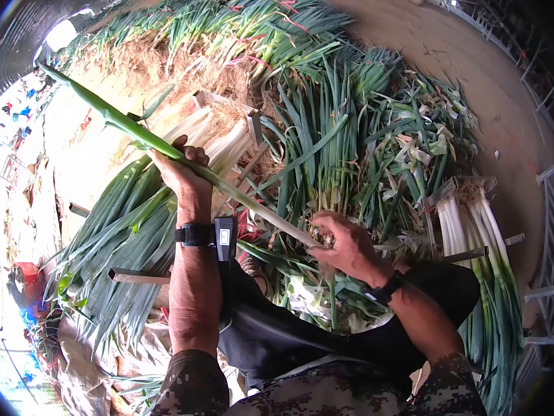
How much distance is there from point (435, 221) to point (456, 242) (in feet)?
0.760

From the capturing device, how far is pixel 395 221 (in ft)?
2.543

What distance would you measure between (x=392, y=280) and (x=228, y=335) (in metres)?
0.309

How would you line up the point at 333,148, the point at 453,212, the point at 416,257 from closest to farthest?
the point at 453,212
the point at 416,257
the point at 333,148

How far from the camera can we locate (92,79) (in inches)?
60.40

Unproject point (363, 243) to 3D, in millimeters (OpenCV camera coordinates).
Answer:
(144, 58, 331)

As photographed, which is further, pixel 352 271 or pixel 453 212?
pixel 453 212

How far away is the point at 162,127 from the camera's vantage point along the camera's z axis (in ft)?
3.683

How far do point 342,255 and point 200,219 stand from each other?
238 mm

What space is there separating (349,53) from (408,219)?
3.783ft

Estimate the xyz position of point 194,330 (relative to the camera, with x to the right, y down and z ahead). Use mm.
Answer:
(-119, 182, 259)

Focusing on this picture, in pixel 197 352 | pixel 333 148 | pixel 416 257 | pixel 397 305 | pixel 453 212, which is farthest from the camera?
pixel 333 148

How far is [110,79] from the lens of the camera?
4.957 ft

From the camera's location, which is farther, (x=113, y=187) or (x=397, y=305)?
(x=113, y=187)

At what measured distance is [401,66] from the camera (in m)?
1.079

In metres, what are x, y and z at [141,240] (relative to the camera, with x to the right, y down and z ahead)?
(-0.372, 0.089, 0.495)

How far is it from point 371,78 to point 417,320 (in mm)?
1119

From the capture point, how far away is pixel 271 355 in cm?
35.6

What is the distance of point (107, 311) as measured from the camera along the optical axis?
16.32 inches

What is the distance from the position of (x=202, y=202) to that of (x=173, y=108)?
3.904 ft

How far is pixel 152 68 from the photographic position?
48.12 inches

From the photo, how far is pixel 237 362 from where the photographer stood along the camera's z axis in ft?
1.137

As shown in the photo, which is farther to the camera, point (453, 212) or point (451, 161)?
point (451, 161)
